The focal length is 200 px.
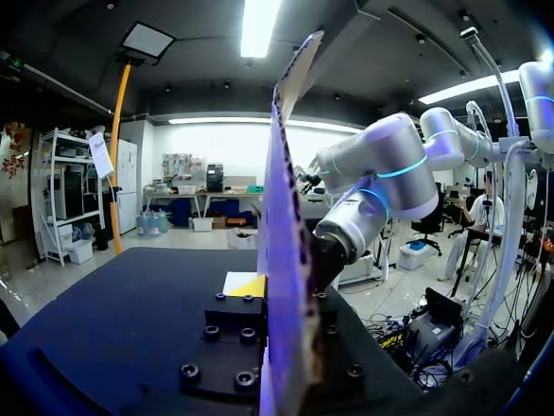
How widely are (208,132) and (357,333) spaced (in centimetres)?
519.9

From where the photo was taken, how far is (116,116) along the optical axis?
694mm

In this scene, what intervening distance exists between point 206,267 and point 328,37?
10.169 ft

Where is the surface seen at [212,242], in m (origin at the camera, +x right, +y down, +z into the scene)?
(-1.113, 0.599, 3.282)

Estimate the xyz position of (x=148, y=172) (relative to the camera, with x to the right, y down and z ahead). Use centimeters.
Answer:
(-321.7, -88.0, 422.6)

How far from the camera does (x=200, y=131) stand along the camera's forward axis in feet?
15.082

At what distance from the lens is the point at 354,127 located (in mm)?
4904

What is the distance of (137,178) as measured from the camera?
385.7 centimetres

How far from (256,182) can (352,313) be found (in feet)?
15.041

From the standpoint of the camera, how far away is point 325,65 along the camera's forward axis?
2602mm

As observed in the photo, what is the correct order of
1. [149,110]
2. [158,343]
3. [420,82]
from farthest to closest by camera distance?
[149,110], [420,82], [158,343]

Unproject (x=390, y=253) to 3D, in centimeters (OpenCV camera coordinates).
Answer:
(169.6, 68.9, 257.4)

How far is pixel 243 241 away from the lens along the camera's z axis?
93.41 inches

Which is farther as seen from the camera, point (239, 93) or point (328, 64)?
point (239, 93)

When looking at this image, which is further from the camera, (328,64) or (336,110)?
(336,110)

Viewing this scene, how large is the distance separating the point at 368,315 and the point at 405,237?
2.691 metres

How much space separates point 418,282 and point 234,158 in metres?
4.528

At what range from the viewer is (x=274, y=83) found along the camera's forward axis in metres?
4.021

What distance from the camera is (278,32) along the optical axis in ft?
7.313

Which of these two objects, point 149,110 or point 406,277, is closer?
point 406,277

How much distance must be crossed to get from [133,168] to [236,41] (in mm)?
3468

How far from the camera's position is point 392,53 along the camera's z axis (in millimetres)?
2225

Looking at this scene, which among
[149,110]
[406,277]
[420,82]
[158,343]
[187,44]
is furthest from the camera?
[149,110]
